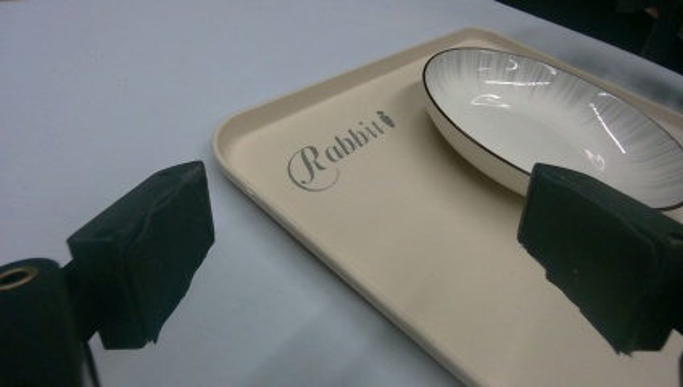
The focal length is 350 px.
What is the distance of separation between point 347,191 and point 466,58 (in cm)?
18.0

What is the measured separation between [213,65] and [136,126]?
0.089 m

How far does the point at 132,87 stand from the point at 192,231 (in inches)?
7.66

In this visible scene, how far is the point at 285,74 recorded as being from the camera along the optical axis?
275 millimetres

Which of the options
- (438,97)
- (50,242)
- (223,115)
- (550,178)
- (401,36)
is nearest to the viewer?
(550,178)

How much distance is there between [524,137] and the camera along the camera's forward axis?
0.275 metres

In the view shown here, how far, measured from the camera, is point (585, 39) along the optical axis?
0.519 m

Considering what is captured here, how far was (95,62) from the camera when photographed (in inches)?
9.32

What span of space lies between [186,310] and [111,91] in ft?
0.529

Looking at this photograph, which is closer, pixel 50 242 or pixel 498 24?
pixel 50 242

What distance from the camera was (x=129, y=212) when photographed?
64 mm

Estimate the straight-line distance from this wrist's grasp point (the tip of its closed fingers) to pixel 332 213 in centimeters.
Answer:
7.4

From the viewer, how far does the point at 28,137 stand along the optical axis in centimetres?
17.7

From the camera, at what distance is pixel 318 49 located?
1.048ft

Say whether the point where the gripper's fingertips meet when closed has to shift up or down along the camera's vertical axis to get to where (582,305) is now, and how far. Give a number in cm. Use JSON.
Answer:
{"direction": "down", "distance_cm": 2.8}

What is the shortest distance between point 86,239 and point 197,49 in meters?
0.262

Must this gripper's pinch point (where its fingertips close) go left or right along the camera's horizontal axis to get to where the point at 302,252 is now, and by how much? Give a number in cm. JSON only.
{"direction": "left", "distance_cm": 2.3}

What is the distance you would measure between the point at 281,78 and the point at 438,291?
0.641ft

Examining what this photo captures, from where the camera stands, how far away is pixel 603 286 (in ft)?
0.221

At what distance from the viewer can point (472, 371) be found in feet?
0.424

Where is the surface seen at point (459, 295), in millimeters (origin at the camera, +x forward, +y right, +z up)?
(160, 54, -47)

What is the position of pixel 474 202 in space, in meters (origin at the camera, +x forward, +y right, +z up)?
(0.208, 0.079, -0.005)

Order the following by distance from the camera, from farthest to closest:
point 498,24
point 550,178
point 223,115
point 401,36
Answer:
1. point 498,24
2. point 401,36
3. point 223,115
4. point 550,178

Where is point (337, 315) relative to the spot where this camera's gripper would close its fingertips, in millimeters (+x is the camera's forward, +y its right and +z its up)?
(35, -6, -54)

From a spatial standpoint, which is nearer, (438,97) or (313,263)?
(313,263)

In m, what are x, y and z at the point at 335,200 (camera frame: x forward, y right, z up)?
(0.187, -0.003, -0.004)
